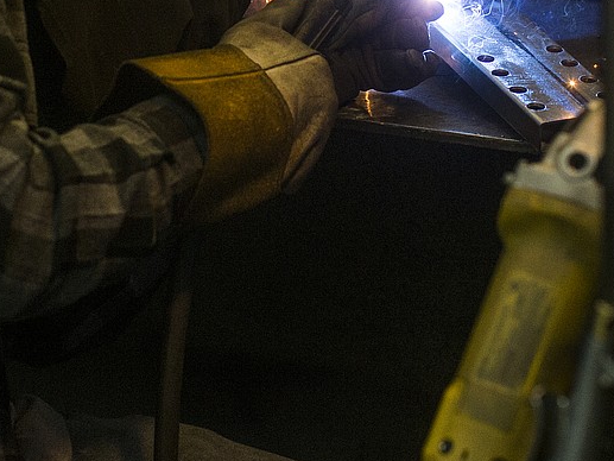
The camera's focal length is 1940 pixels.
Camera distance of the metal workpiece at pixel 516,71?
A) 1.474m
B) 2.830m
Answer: A
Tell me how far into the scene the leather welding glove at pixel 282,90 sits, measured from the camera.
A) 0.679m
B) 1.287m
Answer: B
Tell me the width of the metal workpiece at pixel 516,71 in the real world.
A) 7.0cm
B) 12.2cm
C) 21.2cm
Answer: A
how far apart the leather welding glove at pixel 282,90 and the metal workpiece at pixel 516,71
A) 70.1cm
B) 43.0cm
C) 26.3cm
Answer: C
